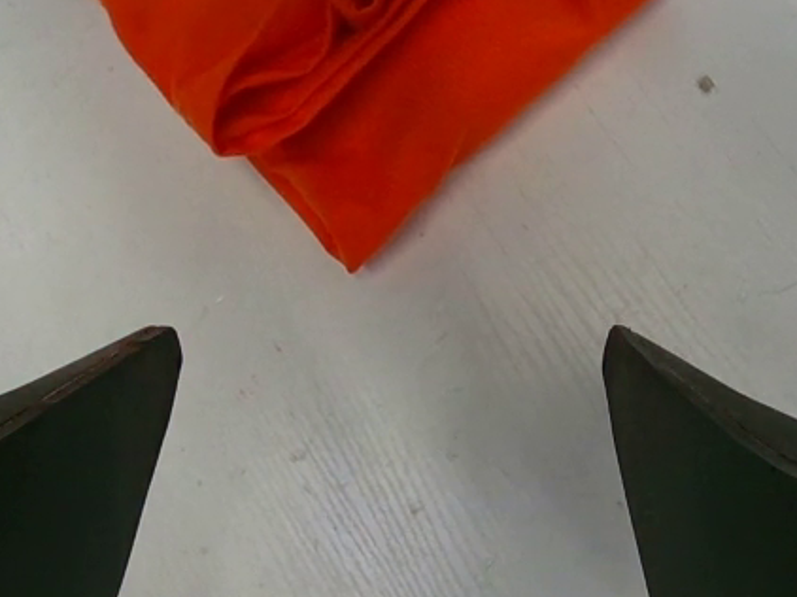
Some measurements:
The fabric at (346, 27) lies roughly 13.3 cm from the fingertips.
